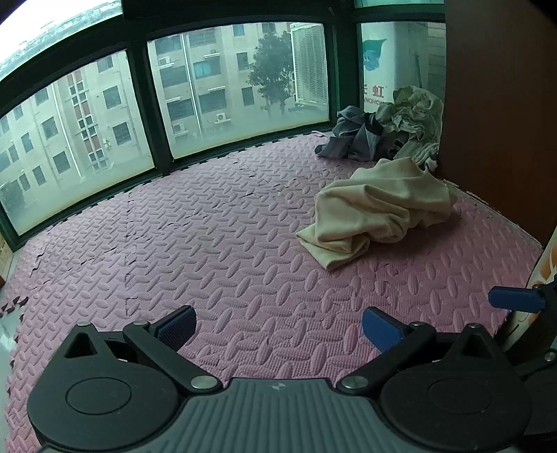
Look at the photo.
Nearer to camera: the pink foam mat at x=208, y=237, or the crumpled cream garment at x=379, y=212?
the crumpled cream garment

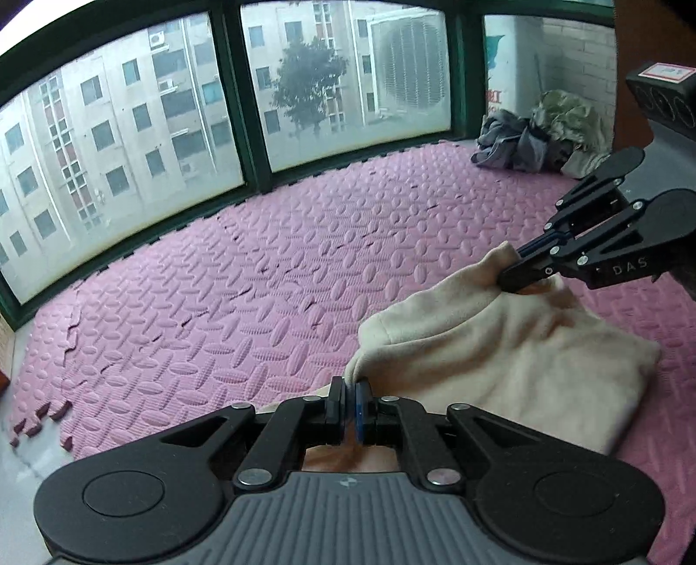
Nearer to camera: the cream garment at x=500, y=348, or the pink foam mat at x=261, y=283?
the cream garment

